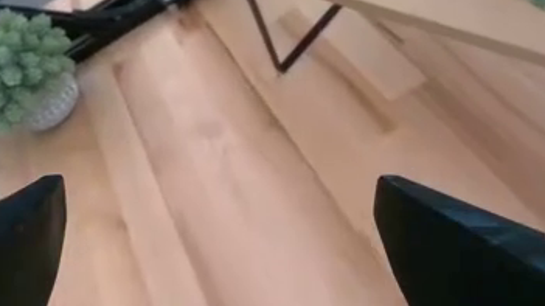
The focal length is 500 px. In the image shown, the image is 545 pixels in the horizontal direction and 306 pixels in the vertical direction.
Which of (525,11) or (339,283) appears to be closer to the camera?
(525,11)

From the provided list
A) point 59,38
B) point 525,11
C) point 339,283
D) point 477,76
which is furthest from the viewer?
point 59,38

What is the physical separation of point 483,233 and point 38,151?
599 millimetres

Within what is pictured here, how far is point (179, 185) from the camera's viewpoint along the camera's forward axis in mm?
507

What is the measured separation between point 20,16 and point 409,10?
0.42m

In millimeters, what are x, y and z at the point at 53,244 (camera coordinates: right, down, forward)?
(-42, 18, 93)

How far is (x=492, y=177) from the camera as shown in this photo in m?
0.43

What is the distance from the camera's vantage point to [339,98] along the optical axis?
0.51m

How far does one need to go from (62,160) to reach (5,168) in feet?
0.29

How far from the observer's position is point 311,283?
1.395 ft

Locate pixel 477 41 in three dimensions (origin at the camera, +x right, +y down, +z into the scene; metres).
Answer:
(0.123, -0.069, 0.328)

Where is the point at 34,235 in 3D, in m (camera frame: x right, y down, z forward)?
(-0.041, 0.014, 0.082)

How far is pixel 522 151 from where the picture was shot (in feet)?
1.44

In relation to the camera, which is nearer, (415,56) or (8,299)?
(8,299)

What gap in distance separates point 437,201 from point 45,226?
0.07m

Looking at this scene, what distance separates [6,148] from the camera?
1.998 ft

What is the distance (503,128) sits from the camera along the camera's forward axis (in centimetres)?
45.1

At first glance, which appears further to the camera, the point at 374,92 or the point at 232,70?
the point at 232,70

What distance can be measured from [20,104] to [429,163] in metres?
0.41

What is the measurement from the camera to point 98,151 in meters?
0.56

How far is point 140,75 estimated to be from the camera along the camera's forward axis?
0.61 metres

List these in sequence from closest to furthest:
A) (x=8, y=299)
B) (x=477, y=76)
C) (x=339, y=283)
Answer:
(x=8, y=299)
(x=339, y=283)
(x=477, y=76)

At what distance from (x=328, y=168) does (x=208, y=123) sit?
0.14 m
